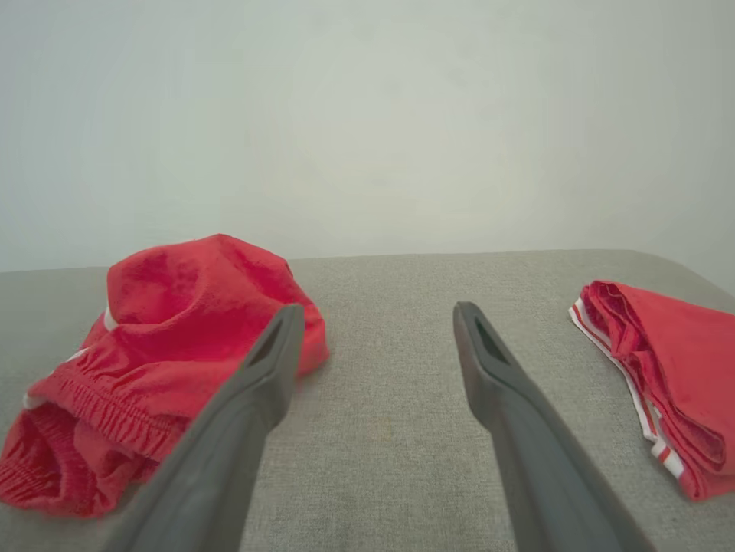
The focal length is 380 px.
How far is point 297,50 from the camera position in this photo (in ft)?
1.837

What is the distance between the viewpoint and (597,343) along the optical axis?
0.917ft

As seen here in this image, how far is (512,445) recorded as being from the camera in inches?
2.72

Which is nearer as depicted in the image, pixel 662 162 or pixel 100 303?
pixel 100 303

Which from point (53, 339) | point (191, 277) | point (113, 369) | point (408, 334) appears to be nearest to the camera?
point (113, 369)

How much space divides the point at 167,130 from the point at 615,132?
2.264 ft

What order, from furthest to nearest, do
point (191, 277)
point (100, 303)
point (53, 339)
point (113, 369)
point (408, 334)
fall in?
1. point (100, 303)
2. point (53, 339)
3. point (408, 334)
4. point (191, 277)
5. point (113, 369)

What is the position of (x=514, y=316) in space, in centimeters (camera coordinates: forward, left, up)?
(32.6, -13.1, -3.5)

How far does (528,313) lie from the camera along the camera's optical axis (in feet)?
1.073

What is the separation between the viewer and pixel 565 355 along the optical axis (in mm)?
273

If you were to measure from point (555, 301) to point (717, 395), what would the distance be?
16.0 cm

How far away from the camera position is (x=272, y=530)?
0.599 ft

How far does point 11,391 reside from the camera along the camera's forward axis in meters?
0.282

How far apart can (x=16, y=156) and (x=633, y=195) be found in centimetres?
102.3

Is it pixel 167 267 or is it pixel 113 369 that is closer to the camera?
pixel 113 369

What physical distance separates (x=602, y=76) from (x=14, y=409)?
75.0 centimetres

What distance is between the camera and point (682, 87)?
523 mm

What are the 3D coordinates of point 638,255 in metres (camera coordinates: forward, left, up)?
(0.466, -0.353, 0.028)

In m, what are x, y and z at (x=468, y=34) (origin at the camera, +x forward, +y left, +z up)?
(0.531, -0.140, 0.334)

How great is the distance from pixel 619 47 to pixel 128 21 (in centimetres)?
69.7

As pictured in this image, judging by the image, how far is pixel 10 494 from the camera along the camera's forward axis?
18.0cm

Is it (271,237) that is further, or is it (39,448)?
(271,237)

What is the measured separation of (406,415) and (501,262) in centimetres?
27.5
